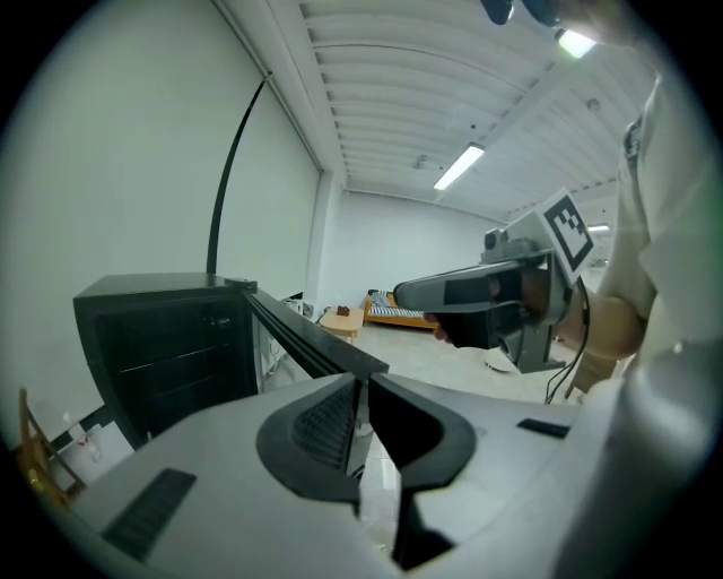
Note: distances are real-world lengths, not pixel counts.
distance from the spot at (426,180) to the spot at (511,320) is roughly 366 centimeters
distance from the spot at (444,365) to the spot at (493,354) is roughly 84 centimeters
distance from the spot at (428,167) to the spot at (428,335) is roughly 309 centimeters
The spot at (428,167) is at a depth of 242 centimeters.
